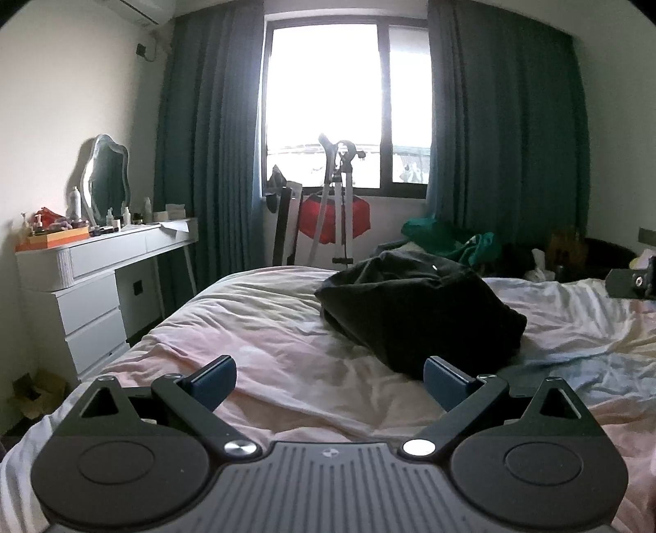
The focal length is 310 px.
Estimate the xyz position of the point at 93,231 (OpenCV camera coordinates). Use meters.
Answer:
(-1.100, -0.255, 1.082)

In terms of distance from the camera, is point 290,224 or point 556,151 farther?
point 556,151

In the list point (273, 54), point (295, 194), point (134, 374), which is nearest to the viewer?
point (134, 374)

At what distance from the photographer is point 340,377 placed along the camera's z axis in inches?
16.07

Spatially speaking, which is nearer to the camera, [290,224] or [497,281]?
[497,281]

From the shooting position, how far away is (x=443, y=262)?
1.926ft

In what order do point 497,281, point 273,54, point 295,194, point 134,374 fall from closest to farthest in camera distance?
point 134,374 < point 497,281 < point 295,194 < point 273,54

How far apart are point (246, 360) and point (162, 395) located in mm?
371

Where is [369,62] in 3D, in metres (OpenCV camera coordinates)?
(0.276, -1.623, 1.764)

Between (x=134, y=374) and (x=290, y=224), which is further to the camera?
(x=290, y=224)

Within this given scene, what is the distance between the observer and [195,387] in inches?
3.97

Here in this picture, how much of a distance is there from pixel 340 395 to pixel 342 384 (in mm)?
27

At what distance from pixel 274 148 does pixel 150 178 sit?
3.040ft

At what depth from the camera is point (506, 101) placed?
58.54 inches

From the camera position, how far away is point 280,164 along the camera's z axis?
2066 mm

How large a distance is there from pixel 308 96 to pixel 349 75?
34.0cm

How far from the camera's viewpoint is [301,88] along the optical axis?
1.875 metres

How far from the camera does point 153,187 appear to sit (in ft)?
6.014

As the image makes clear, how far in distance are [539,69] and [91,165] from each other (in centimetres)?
289.2

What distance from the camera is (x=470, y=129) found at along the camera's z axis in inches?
62.62

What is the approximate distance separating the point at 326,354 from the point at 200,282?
1.775 meters

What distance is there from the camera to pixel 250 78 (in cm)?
165.4

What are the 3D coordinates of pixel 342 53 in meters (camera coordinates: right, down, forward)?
(0.082, -1.721, 1.767)
